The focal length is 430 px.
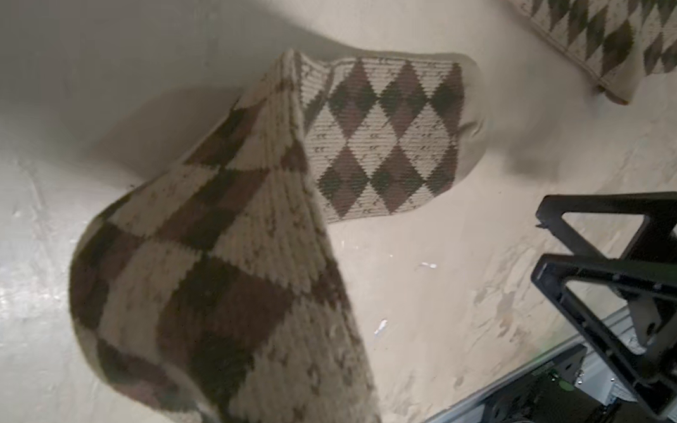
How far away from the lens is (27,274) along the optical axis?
5.84 inches

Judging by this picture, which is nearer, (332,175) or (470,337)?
(332,175)

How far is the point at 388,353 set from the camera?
0.269 m

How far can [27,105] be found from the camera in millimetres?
138

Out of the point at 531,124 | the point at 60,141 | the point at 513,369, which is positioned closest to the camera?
the point at 60,141

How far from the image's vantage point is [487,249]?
298 mm

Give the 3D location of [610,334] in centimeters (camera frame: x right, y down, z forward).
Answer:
(13.1, 5.6, 19.0)

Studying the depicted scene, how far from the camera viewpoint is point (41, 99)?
0.139 meters

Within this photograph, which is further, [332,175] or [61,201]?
[332,175]

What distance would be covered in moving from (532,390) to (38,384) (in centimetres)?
42.1

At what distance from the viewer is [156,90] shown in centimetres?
15.6

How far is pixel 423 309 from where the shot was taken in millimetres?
276

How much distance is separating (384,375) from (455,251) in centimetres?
9.1

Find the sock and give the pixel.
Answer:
[230, 303]

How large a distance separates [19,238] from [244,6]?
10.5 cm

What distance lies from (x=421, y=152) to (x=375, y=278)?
0.070 metres

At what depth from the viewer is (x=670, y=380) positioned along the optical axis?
0.564 ft

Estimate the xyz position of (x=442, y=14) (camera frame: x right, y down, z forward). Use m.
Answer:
(0.052, -0.088, 0.216)
